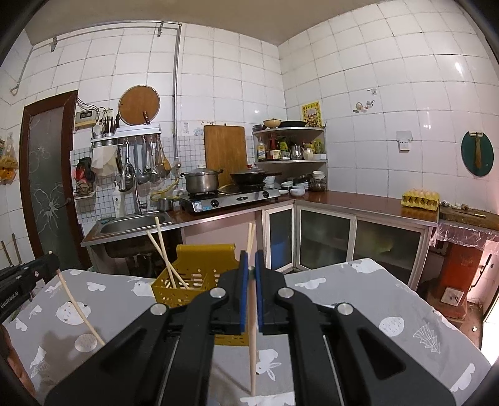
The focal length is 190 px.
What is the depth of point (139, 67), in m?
1.166
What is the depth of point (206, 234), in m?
1.198
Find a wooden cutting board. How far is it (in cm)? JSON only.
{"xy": [224, 141], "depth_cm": 173.6}
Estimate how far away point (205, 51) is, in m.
1.481
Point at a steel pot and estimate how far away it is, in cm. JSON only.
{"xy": [203, 179], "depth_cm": 129.0}
